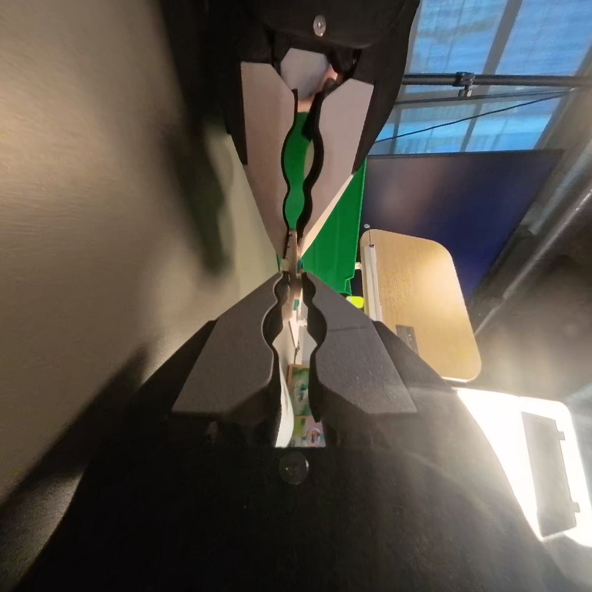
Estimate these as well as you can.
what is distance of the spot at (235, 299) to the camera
I'd say 18.3 cm.

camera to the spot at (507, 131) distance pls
Maybe 224.2 cm.

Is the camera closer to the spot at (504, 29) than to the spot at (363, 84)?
No.

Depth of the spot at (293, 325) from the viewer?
The depth is 49.3 cm.

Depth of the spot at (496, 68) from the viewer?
194.7 cm, roughly.

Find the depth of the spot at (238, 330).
Around 9.1 cm.

